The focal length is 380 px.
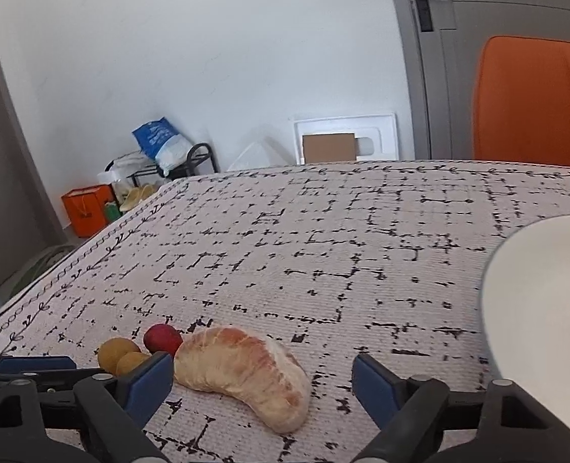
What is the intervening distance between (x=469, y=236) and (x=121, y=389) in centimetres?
25.8

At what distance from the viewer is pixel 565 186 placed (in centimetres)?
30.9

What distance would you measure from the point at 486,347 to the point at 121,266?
0.316 meters

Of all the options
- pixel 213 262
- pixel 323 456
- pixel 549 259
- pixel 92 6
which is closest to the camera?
pixel 323 456

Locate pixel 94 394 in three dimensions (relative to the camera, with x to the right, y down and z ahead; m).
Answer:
(-0.045, 0.038, 0.075)

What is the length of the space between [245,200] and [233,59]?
147.4 centimetres

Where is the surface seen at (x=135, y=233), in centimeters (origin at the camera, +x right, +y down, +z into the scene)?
(-16.7, 0.0, 40.4)

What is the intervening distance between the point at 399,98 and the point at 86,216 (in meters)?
2.019

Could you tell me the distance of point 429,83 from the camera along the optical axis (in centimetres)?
140.7

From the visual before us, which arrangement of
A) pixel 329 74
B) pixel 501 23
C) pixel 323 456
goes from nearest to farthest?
pixel 323 456
pixel 501 23
pixel 329 74

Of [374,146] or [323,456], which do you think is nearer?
[323,456]

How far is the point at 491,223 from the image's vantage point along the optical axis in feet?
0.909

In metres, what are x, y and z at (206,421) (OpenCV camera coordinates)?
(-0.039, 0.096, 0.171)

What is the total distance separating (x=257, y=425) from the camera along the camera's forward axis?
0.165m

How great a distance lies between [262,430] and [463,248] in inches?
7.33

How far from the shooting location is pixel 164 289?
0.279 m

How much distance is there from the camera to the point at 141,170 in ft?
6.497

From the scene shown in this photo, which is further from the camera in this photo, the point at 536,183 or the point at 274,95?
the point at 274,95

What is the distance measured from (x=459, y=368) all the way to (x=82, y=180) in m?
2.652

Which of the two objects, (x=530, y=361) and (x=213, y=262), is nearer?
(x=530, y=361)

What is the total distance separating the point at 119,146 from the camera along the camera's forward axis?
210.7 cm

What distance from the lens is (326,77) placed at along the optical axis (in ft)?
5.122

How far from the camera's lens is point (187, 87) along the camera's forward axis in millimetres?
1791
